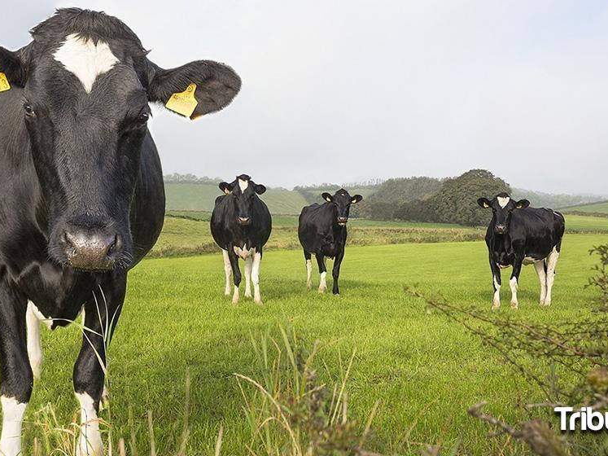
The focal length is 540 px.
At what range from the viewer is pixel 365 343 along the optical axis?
8089 mm

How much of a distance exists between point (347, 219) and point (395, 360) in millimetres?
10035

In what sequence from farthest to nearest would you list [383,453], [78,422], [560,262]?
[560,262] → [78,422] → [383,453]

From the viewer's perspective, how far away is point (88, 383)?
3.59 metres

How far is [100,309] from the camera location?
3.83 metres

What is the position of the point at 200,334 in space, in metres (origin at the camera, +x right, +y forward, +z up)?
(-1.65, 8.66, -1.70)

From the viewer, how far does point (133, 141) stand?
10.1ft

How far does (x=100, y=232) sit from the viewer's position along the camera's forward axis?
2.62 m

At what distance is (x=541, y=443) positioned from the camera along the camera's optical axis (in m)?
1.26

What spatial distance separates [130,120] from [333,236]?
556 inches

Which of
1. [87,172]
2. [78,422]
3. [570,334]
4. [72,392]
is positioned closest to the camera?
[570,334]

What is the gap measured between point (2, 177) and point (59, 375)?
2751 millimetres

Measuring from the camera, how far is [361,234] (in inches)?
2235

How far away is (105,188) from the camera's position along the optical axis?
2776mm

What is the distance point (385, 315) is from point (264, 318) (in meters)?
2.73

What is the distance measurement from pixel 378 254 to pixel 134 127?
3596 centimetres

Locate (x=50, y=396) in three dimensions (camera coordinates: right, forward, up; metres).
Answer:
(-2.29, 4.89, -1.52)

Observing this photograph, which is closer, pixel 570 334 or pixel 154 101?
pixel 570 334

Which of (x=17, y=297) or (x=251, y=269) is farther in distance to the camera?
(x=251, y=269)

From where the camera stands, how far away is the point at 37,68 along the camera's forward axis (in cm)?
306

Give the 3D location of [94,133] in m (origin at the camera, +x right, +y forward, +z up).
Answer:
(-1.10, 2.84, 0.50)

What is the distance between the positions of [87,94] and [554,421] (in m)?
3.02

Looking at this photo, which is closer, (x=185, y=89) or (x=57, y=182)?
(x=57, y=182)
